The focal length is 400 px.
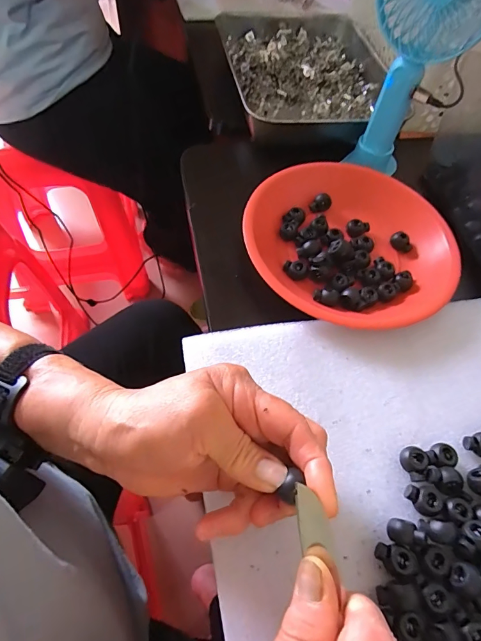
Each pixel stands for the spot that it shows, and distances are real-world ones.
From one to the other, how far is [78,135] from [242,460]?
2.346 ft

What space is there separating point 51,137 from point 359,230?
2.042 ft

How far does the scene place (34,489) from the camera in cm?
26.1

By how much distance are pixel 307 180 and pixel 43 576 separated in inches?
15.07

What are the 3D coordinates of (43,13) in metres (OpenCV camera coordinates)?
(-0.313, -0.489, 0.630)

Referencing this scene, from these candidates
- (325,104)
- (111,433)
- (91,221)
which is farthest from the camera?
(91,221)

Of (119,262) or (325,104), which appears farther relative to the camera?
(119,262)

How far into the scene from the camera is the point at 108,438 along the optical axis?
0.216 meters

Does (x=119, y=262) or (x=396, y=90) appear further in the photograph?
(x=119, y=262)

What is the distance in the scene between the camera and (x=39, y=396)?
0.803 feet

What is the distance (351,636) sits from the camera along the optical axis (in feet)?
0.551

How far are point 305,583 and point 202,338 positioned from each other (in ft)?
0.579

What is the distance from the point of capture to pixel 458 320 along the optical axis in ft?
1.115

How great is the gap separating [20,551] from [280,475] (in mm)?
148

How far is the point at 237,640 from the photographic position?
215mm

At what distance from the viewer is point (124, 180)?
0.797 meters

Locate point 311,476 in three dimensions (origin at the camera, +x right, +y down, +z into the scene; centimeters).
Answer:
(3.6, 8.0, 20.4)

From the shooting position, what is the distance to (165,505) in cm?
91.6

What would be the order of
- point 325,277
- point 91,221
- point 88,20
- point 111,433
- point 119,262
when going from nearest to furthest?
1. point 111,433
2. point 325,277
3. point 88,20
4. point 119,262
5. point 91,221

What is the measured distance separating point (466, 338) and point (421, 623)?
0.209 m

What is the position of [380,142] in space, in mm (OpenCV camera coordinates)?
(146, -186, 412)

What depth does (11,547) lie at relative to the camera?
0.697ft

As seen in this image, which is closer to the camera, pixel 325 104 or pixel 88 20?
pixel 325 104
